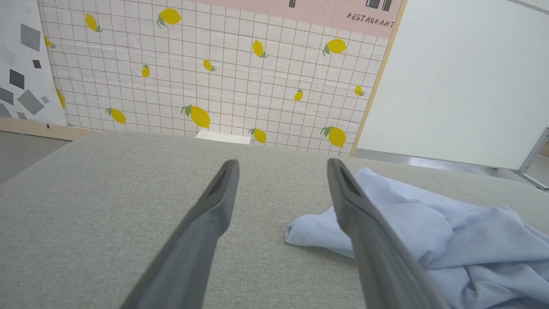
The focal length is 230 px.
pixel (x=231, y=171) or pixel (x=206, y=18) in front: pixel (x=231, y=171)
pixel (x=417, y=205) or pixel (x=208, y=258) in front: pixel (x=208, y=258)
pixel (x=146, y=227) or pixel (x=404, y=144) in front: pixel (x=146, y=227)
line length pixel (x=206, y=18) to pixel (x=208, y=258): 35 in
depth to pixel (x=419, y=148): 48 in
